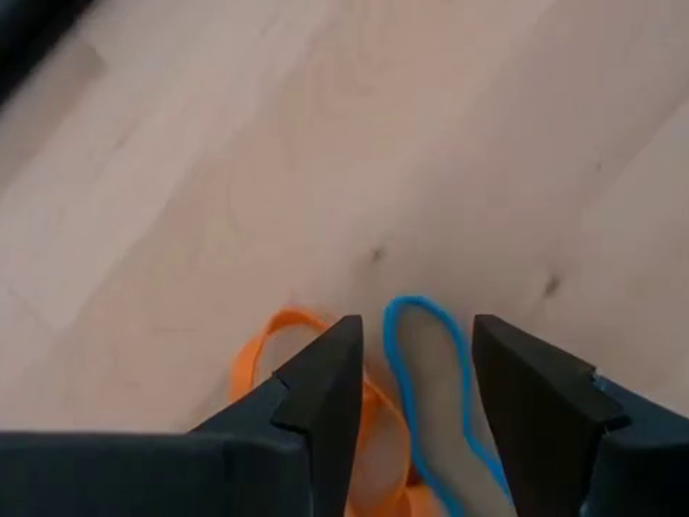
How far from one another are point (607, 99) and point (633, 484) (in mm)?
115

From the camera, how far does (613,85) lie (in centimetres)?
12.8

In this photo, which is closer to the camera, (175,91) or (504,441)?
(504,441)

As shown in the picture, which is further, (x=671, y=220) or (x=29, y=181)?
(x=29, y=181)

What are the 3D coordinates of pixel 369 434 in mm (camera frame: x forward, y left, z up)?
(131, -7, -50)

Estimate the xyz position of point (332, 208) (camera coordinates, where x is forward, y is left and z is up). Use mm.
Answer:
(138, 3, 15)

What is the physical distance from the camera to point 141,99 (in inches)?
5.88

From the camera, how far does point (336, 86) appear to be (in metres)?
0.140

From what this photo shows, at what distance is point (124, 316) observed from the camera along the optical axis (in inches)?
5.72

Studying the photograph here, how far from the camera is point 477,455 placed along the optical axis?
12.7 centimetres

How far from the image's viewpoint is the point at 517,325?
128 mm

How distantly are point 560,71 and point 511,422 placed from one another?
102 mm

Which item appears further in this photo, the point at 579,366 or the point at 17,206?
the point at 17,206

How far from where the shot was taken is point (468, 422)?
0.128 m

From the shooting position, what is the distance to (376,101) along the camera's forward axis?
138 millimetres

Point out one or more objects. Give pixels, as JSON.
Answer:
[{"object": "blue rubber band", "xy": [432, 376]}]

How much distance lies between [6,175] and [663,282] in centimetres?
20.1

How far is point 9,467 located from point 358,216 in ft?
0.354
